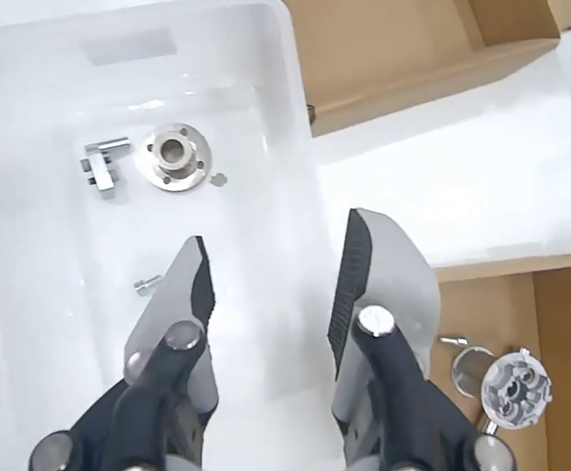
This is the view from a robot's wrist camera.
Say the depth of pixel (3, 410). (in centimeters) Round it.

About 30 cm.

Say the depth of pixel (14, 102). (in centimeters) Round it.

About 26 cm.

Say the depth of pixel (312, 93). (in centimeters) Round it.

About 32 cm.

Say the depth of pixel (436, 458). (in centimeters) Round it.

About 6 cm.

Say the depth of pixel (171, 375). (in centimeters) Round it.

About 8 cm.

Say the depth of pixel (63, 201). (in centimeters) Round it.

About 30 cm.

